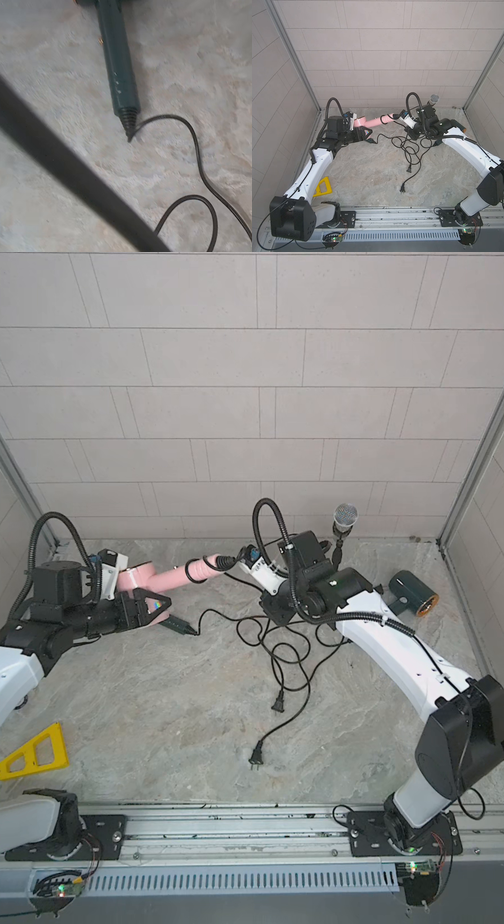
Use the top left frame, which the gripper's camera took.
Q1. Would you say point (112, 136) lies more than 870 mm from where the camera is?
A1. No.

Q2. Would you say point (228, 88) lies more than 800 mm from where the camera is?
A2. No.

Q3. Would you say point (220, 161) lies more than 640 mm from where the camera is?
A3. No.

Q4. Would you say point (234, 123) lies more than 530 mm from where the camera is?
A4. No.

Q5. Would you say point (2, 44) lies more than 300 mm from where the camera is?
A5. Yes.

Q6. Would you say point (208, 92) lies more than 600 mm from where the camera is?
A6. No.

